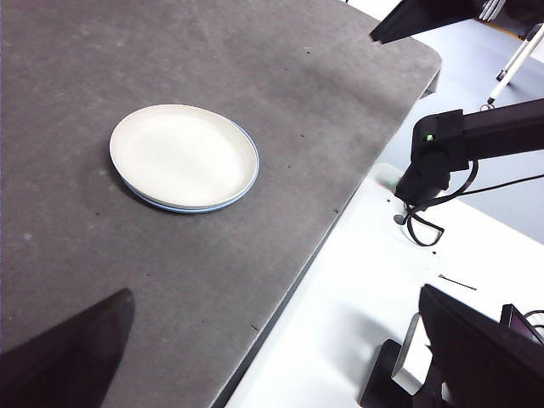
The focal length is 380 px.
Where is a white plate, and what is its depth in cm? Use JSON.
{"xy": [183, 153], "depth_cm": 57.5}
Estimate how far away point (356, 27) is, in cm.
93.9
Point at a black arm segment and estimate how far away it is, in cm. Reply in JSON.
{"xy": [476, 140], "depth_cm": 50.5}
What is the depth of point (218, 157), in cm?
58.5
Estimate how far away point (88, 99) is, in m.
0.615
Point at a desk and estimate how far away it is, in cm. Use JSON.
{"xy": [256, 69], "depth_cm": 75.6}
